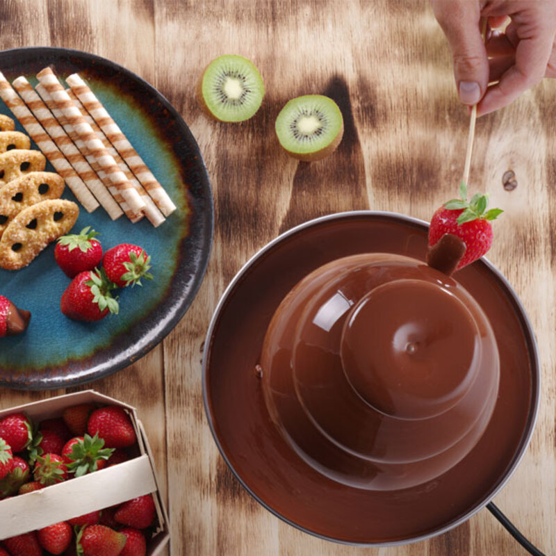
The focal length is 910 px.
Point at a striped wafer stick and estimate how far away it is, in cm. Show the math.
Pixel: (90, 138)
Endpoints: (41, 70), (140, 209)
Size in the image = sqrt((140 - 41)**2 + (209 - 70)**2) = 171 px
True size ~ 13.9 cm
Depth = focal length * true size / size in the image = 910 * 13.9 / 171 = 74.0 cm
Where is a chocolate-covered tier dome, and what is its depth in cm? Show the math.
Pixel: (379, 372)
Endpoints: (283, 299), (477, 440)
Size in the image = sqrt((477 - 283)**2 + (440 - 299)**2) = 240 px
True size ~ 13.0 cm
Depth = focal length * true size / size in the image = 910 * 13.0 / 240 = 49.3 cm
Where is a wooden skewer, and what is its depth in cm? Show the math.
Pixel: (472, 124)
Endpoints: (465, 184), (484, 17)
Size in the image = sqrt((484 - 465)**2 + (184 - 17)**2) = 168 px
True size ~ 11.5 cm
Depth = focal length * true size / size in the image = 910 * 11.5 / 168 = 62.3 cm
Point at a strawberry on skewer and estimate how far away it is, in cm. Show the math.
Pixel: (465, 224)
Endpoints: (461, 182), (474, 260)
Size in the image = sqrt((474 - 461)**2 + (260 - 182)**2) = 79 px
True size ~ 4.7 cm
Depth = focal length * true size / size in the image = 910 * 4.7 / 79 = 54.1 cm
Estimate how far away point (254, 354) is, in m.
0.616
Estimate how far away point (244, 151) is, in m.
0.759
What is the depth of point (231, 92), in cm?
73.7
